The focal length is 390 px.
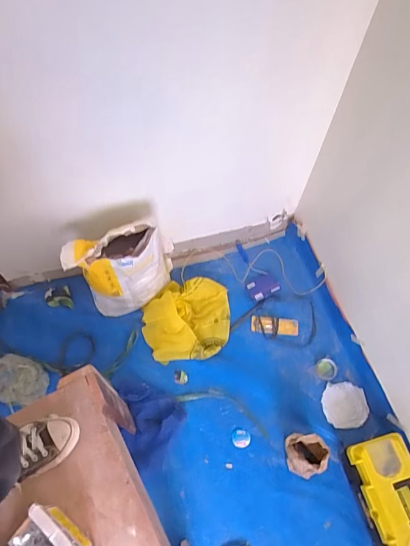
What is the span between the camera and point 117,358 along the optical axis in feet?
5.166

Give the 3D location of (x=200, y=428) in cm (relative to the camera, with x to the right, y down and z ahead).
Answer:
(-1.7, 56.9, 142.1)

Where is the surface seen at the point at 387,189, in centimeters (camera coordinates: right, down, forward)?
(64.9, -29.9, 138.7)

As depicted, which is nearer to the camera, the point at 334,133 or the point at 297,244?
the point at 334,133

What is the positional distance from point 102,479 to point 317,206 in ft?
4.018

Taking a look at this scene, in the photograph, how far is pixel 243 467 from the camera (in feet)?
4.535

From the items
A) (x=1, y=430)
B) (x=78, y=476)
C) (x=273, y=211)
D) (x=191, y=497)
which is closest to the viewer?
(x=1, y=430)

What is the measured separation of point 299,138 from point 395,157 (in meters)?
0.335

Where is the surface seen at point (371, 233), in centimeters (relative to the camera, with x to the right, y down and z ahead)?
(62.3, -15.0, 145.7)

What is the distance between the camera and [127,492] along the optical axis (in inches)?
33.12

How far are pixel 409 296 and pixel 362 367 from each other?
1.053ft

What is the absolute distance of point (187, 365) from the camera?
1.523 metres

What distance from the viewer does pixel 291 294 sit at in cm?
162.9

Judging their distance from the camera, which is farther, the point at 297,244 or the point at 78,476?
the point at 297,244

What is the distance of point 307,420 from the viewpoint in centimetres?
141.9

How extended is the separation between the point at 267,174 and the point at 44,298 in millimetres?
1055

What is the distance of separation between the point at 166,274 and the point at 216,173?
0.443 metres

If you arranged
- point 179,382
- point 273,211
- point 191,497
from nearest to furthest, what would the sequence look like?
1. point 191,497
2. point 179,382
3. point 273,211

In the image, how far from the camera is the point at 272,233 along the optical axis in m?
1.772

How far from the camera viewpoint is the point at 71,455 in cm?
86.7

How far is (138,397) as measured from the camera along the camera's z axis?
4.823 ft

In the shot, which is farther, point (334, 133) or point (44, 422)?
point (334, 133)

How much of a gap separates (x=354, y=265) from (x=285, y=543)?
3.278 ft
